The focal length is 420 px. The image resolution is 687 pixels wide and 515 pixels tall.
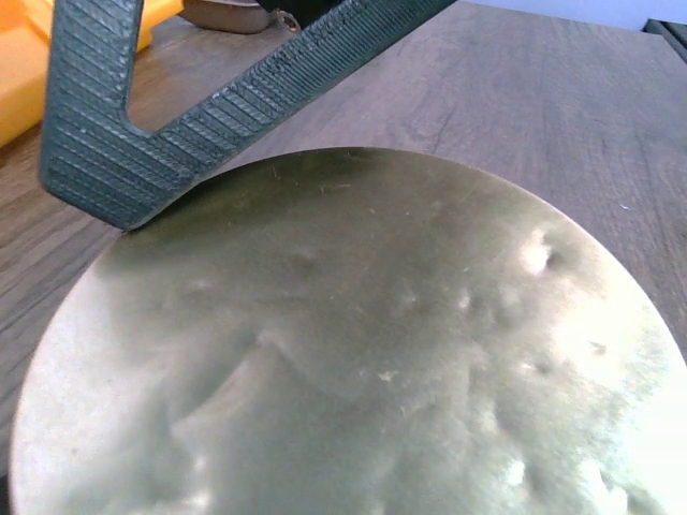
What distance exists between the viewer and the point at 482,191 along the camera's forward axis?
0.074m

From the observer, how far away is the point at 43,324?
0.424 ft

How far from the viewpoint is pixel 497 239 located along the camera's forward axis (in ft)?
0.219

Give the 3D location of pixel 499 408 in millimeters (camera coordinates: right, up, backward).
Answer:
(17, -17, -48)

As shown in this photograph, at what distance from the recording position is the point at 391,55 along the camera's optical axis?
1.108 ft

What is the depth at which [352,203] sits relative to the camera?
0.073 meters

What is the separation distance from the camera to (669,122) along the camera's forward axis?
0.287 metres

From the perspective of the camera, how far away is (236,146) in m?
0.067

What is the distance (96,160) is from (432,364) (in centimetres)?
5.5

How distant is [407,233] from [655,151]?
0.264 metres

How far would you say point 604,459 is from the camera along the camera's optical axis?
0.044 metres

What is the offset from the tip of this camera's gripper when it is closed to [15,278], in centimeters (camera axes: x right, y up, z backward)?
(-11.4, 2.9, -4.7)

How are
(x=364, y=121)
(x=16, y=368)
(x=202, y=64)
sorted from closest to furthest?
(x=16, y=368)
(x=364, y=121)
(x=202, y=64)

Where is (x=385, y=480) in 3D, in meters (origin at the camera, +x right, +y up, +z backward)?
(0.004, -0.022, -0.042)

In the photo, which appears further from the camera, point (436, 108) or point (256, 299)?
point (436, 108)

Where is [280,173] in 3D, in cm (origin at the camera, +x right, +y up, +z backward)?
(-1.2, 1.6, -7.8)

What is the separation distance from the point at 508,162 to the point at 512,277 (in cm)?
18.6

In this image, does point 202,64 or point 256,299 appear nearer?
point 256,299

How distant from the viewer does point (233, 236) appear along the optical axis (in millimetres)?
67

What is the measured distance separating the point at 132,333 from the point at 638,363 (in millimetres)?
64

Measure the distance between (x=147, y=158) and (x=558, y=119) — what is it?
0.282 metres

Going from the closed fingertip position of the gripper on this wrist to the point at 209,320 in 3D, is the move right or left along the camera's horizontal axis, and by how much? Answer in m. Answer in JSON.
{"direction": "left", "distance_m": 0.019}

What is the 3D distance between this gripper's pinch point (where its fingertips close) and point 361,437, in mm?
53

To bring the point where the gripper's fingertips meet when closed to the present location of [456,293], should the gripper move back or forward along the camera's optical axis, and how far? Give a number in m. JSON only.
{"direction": "back", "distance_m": 0.035}

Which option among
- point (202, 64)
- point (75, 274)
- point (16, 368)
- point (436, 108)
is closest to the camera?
point (16, 368)

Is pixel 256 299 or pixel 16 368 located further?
pixel 16 368

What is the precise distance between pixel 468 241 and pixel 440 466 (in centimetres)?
3.5
